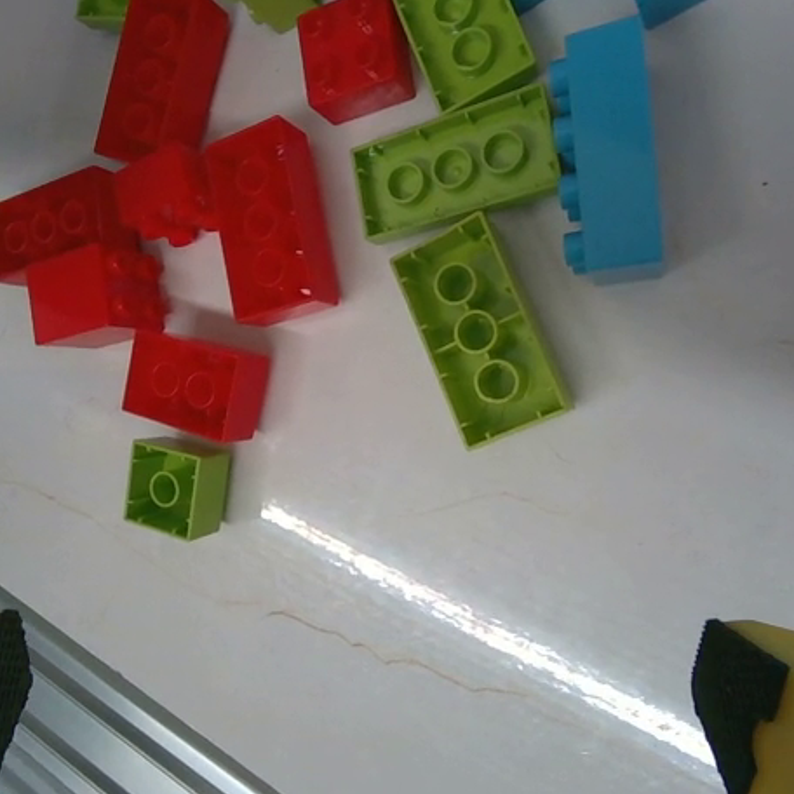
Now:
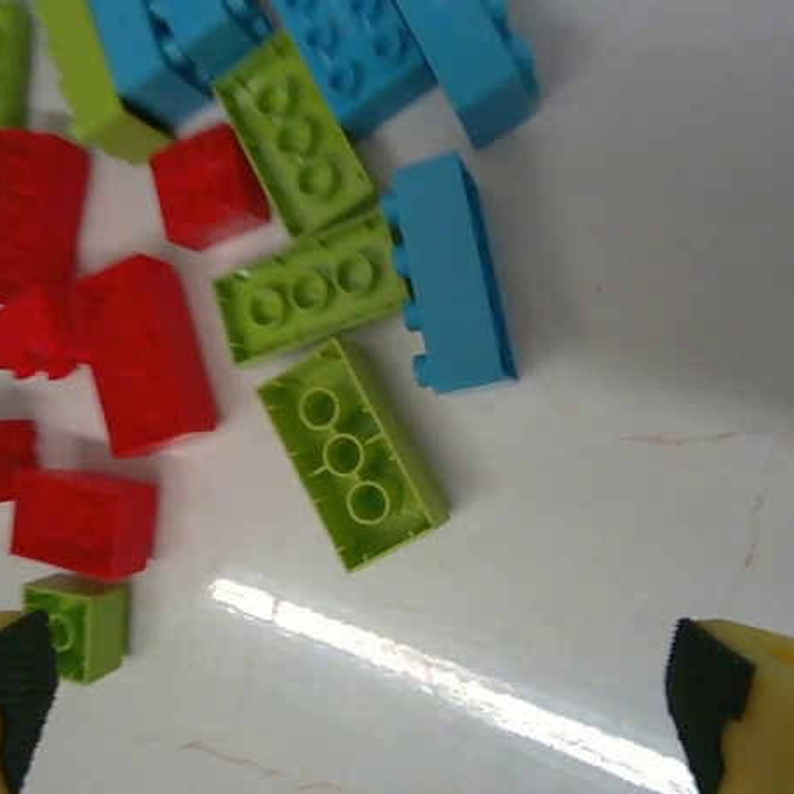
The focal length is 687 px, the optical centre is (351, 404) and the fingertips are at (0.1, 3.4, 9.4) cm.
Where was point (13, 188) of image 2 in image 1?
[151, 46]
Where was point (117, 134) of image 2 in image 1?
out of view
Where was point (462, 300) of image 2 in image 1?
[627, 174]
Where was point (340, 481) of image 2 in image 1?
[469, 358]
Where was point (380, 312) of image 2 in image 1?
[526, 192]
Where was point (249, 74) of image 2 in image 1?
out of view
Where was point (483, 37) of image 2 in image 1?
out of view
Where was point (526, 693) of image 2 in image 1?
[629, 593]
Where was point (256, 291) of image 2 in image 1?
[397, 164]
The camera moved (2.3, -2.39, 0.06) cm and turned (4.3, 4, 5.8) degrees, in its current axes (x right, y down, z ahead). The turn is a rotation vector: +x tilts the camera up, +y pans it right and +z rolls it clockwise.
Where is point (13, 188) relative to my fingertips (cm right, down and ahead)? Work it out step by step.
Match in image 1: (151, 46)
Lens distortion: small
Without the rotation = (151, 46) rotated by (-4.3, -4, -5.8) degrees = (73, 125)
Shift in y = 125 − 188 = -63 px
Pixels from centre = 125 − 404 = -279 px
Depth = (focal length × move down − pixels from centre × move ahead) / shift = (687 × (-2.39) − (-279) × 0.06) / (-63) = (-1641.93 − (-16.74)) / (-63) = -1625.19 / (-63) = 25.8 cm
Right of the camera ≈ -12.8 cm
Down from the camera ≈ -8.1 cm
From the fingertips = (right, down, depth) − fingertips = (-12.8, -8.1, 25.8) − (0.1, 3.4, 9.4) = (-12.9, -11.5, 16.4) cm
If I closed now, would that point be between the fingertips? no
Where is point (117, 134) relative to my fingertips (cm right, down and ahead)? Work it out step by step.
Match in image 1: out of view, so can't triangulate
Estimated depth ≈ 23.2 cm
Right of the camera = (x − centre x) × depth / focal length = (117 − 351) × 23.2 / 687 = -7.9 cm
Down from the camera = (y − centre y) × depth / focal length = (134 − 404) × 23.2 / 687 = -9.1 cm
From the fingertips = (right, down, depth) − fingertips = (-7.9, -9.1, 23.2) − (0.1, 3.4, 9.4) = (-8.0, -12.5, 13.8) cm
If I closed now, would that point be between the fingertips? no
